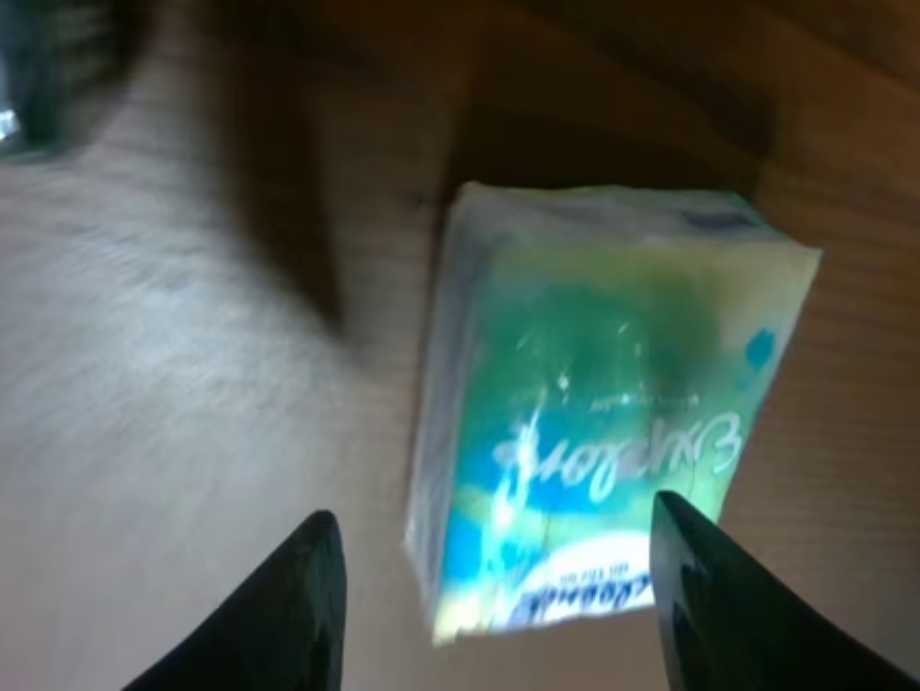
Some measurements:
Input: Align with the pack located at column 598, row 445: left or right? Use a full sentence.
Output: To center on the pack located at column 598, row 445, the arm must translate right.
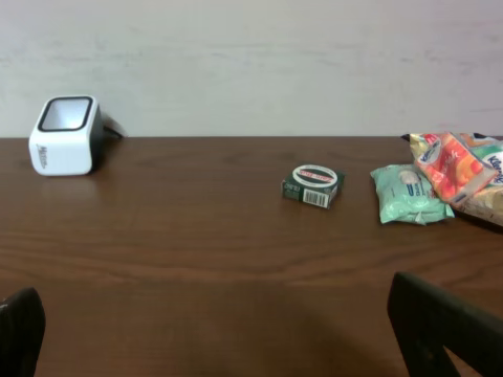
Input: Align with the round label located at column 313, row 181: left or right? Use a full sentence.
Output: To center on the round label located at column 313, row 181, the arm must translate right.
